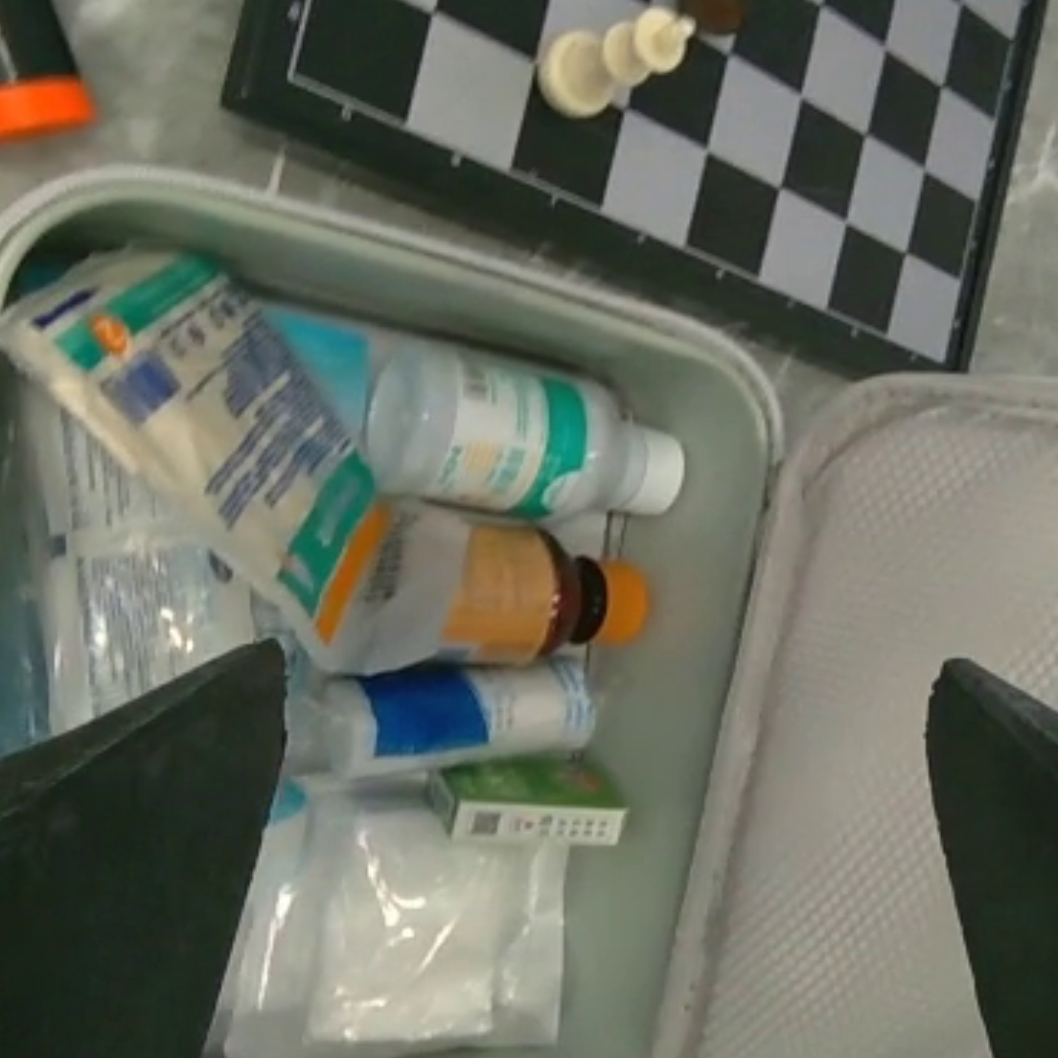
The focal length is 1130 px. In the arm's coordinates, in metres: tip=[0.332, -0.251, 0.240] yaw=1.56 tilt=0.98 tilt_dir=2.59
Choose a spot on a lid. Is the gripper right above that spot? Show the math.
Lid: at (15, 110)
Where the gripper would land: (265, 571)
Gap right in the image ≈ -0.039 m
Gap up in the image ≈ 0.110 m
Image right, in the arm's axes = (cos(yaw), sin(yaw)) = (cos(1.56), sin(1.56)) = (0.011, 1.000)
Image up, in the arm's axes = (-sin(yaw), cos(yaw)) = (-1.000, 0.011)
Move = gap right × image right + gap up × image up = -0.039 × (0.011, 1.000) + 0.110 × (-1.000, 0.011) = (-0.110, -0.038) m
Target = tip + move = (0.332, -0.251) + (-0.110, -0.038) = (0.222, -0.289) m
Length of the move = √((-0.110)² + (-0.038)²) = 0.116 m
Lined up (within 0.02 m)? 0.116 ≥ 0.02, so no
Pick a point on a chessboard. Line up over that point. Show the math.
Chessboard: at (797, 188)
Where the gripper would land: (265, 571)
Gap right in the image ≈ 0.220 m
Gap up in the image ≈ 0.125 m
Image right, in the arm's axes = (cos(yaw), sin(yaw)) = (cos(1.56), sin(1.56)) = (0.011, 1.000)
Image up, in the arm's axes = (-sin(yaw), cos(yaw)) = (-1.000, 0.011)
Move = gap right × image right + gap up × image up = 0.220 × (0.011, 1.000) + 0.125 × (-1.000, 0.011) = (-0.123, 0.221) m
Target = tip + move = (0.332, -0.251) + (-0.123, 0.221) = (0.209, -0.030) m
Length of the move = √((-0.123)² + 0.221²) = 0.253 m
Lined up before the move (within 0.02 m)? 0.253 ≥ 0.02, so no
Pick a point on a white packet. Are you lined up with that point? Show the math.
White packet: at (171, 363)
Where the gripper would land: (265, 571)
Gap right in the image ≈ -0.015 m
Gap up in the image ≈ 0.048 m
Image right, in the arm's axes = (cos(yaw), sin(yaw)) = (cos(1.56), sin(1.56)) = (0.011, 1.000)
Image up, in the arm's axes = (-sin(yaw), cos(yaw)) = (-1.000, 0.011)
Move = gap right × image right + gap up × image up = -0.015 × (0.011, 1.000) + 0.048 × (-1.000, 0.011) = (-0.048, -0.014) m
Target = tip + move = (0.332, -0.251) + (-0.048, -0.014) = (0.284, -0.265) m
Length of the move = √((-0.048)² + (-0.014)²) = 0.050 m
Lined up (within 0.02 m)? 0.050 ≥ 0.02, so no
